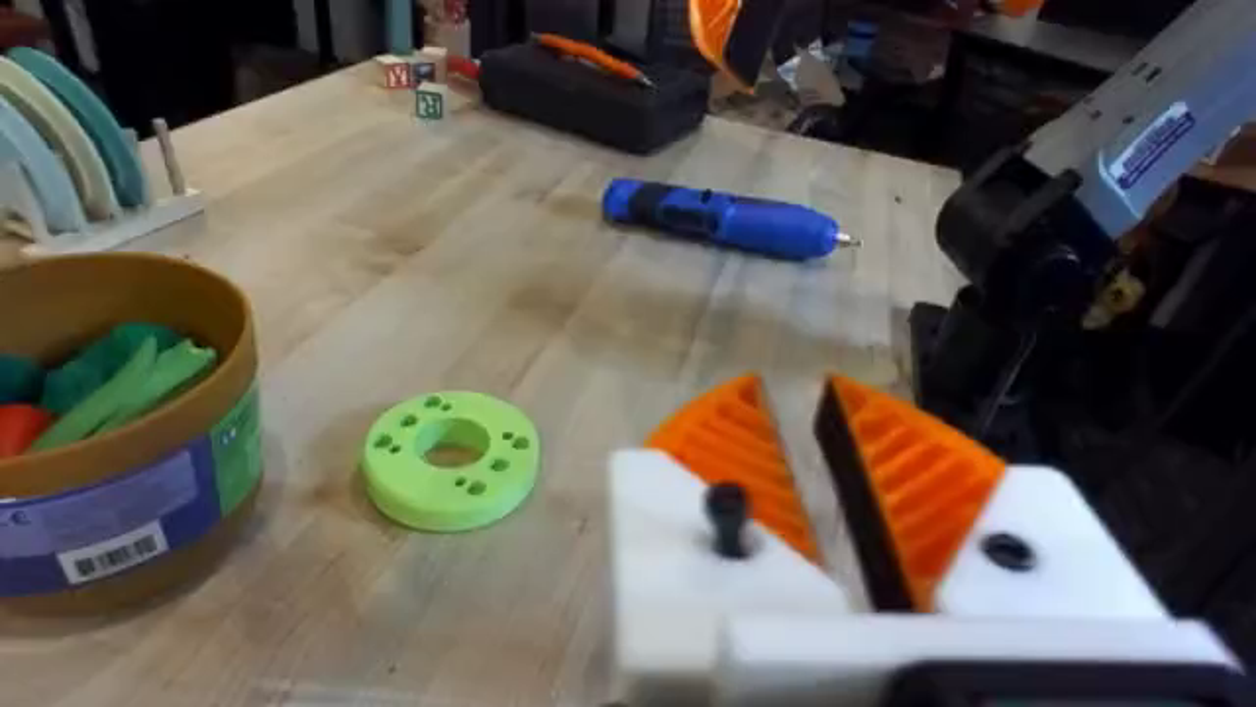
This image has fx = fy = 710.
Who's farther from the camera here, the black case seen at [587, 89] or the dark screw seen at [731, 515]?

The black case.

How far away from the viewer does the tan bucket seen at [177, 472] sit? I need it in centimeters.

26.6 cm.

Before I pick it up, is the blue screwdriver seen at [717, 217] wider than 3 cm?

Yes.

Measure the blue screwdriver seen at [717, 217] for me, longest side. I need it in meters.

0.240 m.

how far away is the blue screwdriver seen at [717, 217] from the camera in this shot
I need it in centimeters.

61.6 cm.

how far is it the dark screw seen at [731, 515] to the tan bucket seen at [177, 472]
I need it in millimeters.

243 mm.

